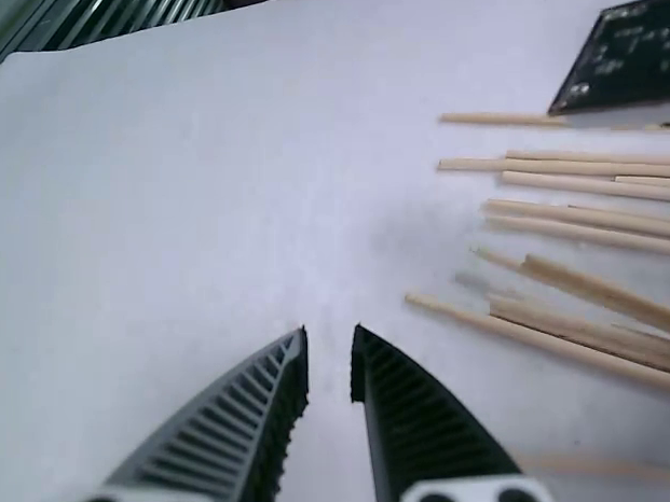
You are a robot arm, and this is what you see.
Query: Depth reading at the spot at pixel column 148, row 328 in m?
Result: 0.26m
Query: Tell me the distance from the viewpoint to the spot at pixel column 336, row 419. (Unit: m)
Result: 0.20m
Query: What's the range from the camera to the spot at pixel column 115, row 186 in m?
Result: 0.33m
Query: Using depth, how far is the spot at pixel column 336, row 419 from the spot at pixel column 272, row 194 in m?
Result: 0.14m
Query: The spot at pixel column 272, row 194 — depth in m?
Result: 0.29m
Query: How much farther from the camera is the spot at pixel column 519, row 81 than the spot at pixel column 370, row 247 in m?
Result: 0.04m
Query: The spot at pixel column 173, row 266 is how far from the camera in m?
Result: 0.28m
